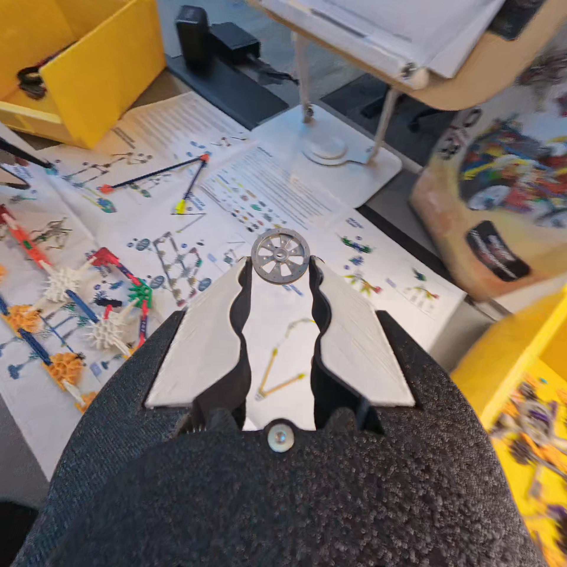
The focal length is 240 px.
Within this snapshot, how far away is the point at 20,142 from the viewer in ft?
0.79

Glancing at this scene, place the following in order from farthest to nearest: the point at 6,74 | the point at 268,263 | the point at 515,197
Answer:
the point at 6,74 > the point at 515,197 > the point at 268,263

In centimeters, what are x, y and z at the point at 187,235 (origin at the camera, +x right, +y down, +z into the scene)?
(-12.4, -6.3, 31.0)

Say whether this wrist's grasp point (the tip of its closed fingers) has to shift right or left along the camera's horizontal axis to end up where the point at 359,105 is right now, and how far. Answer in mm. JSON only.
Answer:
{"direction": "right", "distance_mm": 540}

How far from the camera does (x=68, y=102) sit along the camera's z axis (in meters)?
0.30

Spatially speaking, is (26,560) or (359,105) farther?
(359,105)

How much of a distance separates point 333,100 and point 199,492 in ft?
7.00

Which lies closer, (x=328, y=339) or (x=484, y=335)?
(x=328, y=339)

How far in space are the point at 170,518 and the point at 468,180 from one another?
0.37 m

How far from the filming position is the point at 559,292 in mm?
219

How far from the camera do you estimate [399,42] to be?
0.22 metres

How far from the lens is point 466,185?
0.28 meters

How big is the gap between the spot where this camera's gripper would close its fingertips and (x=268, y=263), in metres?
0.01

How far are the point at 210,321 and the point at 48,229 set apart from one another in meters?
0.35

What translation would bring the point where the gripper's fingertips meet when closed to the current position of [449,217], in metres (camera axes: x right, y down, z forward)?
(0.212, -0.070, 0.152)

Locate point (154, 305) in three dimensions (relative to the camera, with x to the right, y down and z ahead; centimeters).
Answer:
(-14.5, 2.5, 26.8)

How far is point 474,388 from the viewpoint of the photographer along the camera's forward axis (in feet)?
0.63

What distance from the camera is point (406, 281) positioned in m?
0.31

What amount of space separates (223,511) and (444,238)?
0.36 meters

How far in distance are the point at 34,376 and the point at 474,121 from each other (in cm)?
55.5

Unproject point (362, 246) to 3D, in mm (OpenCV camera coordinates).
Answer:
(108, -51, 325)

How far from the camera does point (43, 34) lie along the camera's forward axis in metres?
0.42

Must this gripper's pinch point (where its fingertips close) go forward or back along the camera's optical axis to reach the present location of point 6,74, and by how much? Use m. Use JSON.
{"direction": "forward", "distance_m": 0.228}

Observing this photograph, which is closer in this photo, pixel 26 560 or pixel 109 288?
pixel 26 560

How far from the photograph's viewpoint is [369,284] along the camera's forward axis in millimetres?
300

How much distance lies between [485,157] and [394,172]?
0.464 feet

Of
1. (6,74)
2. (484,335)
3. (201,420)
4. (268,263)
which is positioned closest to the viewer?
(201,420)
